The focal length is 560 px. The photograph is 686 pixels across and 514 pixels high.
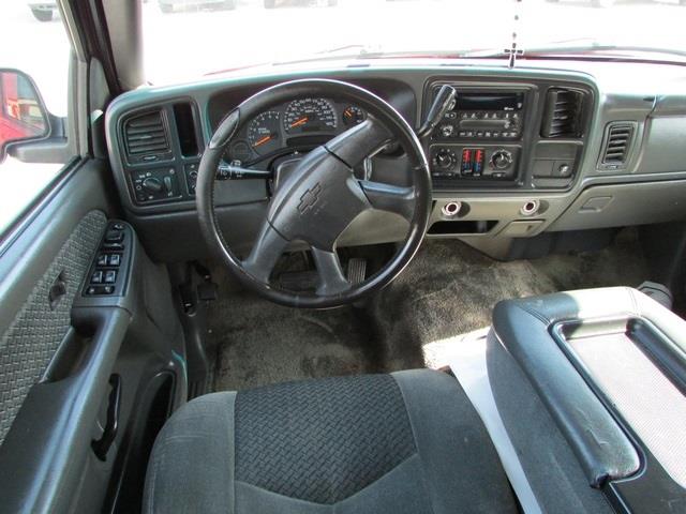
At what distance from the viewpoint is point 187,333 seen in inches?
80.8

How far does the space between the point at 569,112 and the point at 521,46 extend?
26 cm

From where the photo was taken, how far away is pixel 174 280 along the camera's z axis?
2.01 metres

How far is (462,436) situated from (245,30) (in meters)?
1.26

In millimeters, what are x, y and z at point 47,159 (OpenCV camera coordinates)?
(-806, -268, 1531)

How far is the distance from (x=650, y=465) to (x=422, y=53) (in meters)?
1.30

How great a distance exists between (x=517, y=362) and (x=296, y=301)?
20.1 inches

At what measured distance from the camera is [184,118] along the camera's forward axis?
5.28ft

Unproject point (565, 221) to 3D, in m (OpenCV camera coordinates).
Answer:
(0.81, -0.13, 2.05)

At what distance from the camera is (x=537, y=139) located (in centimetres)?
175

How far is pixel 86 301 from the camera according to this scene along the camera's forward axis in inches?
53.4

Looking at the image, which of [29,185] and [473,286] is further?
[473,286]

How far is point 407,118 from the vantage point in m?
1.70

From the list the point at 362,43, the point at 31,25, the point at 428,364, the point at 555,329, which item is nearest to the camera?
the point at 555,329

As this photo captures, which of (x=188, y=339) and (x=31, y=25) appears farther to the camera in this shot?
(x=188, y=339)

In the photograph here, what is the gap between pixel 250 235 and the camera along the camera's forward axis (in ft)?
5.92

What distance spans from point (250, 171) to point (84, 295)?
20.5 inches

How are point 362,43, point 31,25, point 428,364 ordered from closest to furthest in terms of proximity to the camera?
point 31,25
point 362,43
point 428,364

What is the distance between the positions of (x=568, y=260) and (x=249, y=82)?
1.64 metres

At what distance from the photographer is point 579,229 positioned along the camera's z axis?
89.0 inches

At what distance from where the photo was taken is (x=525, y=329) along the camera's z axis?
1163mm

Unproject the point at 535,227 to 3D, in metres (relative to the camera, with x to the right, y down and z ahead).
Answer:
(0.71, -0.11, 2.06)

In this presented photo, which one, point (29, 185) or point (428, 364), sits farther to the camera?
point (428, 364)
